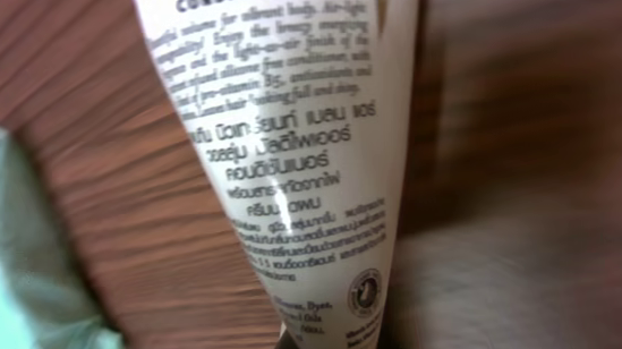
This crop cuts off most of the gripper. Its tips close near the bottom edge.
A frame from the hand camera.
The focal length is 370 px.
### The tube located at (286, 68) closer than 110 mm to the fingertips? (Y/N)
Y

